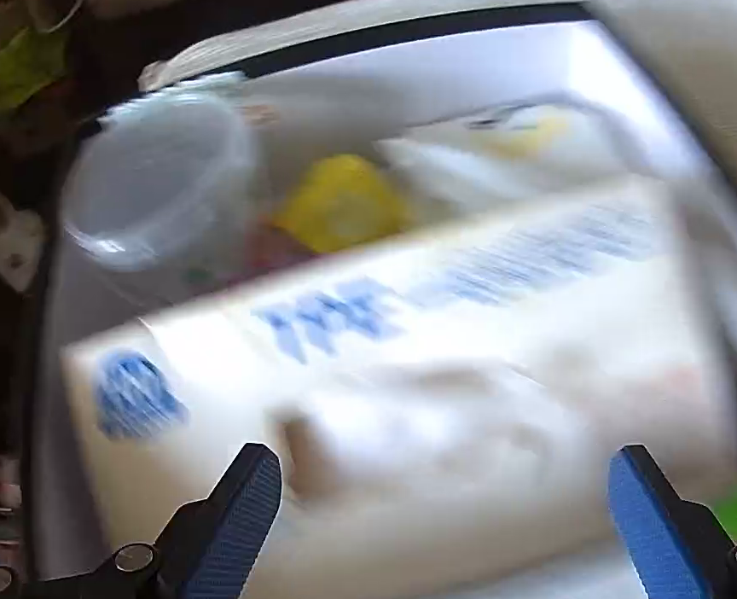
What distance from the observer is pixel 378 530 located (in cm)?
17.6

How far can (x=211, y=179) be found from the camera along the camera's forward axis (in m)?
0.234

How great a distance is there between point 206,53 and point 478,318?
0.434 meters

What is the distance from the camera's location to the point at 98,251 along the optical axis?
228 mm

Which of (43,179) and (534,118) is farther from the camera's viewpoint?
(43,179)

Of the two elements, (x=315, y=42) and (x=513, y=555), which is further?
(x=315, y=42)

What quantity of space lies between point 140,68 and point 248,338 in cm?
99.7

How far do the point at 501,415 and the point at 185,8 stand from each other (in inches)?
38.36

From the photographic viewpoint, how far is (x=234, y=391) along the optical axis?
0.196 meters

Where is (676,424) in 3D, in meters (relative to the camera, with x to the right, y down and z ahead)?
(0.112, 0.046, 0.166)

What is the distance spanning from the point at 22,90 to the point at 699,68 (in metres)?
1.269

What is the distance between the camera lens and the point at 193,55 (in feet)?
1.552

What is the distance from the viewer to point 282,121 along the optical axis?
0.315 m

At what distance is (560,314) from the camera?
0.592ft

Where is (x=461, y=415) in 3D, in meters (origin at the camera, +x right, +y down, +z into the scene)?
(0.032, 0.041, 0.180)

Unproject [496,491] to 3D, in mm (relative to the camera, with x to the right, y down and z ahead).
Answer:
(43, 67, 171)

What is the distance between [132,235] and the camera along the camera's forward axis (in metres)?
0.223

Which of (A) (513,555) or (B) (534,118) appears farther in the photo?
(B) (534,118)

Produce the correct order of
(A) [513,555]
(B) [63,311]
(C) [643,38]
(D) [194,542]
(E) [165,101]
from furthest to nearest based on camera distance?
(C) [643,38], (E) [165,101], (B) [63,311], (A) [513,555], (D) [194,542]

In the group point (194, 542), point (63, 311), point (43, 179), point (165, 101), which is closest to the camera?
point (194, 542)

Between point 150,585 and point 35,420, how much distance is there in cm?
16.8

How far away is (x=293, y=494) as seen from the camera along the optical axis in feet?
0.607

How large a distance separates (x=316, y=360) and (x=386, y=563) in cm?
7.9
